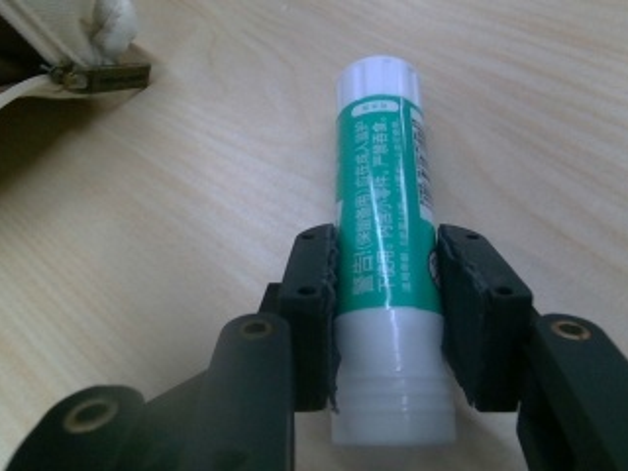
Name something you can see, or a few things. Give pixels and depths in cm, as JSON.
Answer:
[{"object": "green glue stick", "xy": [387, 244], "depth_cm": 8.7}]

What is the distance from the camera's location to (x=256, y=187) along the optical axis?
5.36 inches

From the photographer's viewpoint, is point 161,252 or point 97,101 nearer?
point 161,252

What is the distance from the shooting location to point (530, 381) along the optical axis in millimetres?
67

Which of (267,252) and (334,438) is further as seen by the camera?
(267,252)

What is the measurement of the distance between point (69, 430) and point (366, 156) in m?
0.07

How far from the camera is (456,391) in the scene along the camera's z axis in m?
0.09

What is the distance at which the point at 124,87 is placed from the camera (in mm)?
154

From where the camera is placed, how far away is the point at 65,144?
0.16 m

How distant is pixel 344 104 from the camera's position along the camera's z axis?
11.4cm

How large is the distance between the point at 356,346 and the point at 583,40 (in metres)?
0.14

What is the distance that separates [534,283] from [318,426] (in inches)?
2.65

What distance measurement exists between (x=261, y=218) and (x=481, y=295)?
3.04 inches

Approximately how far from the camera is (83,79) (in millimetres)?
142

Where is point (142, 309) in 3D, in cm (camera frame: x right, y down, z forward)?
(-4.9, 2.1, 12.6)

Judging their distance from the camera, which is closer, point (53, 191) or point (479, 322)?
point (479, 322)

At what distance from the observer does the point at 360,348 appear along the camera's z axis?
80mm

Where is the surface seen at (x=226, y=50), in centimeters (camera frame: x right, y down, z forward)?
(-3.2, -7.0, 16.3)
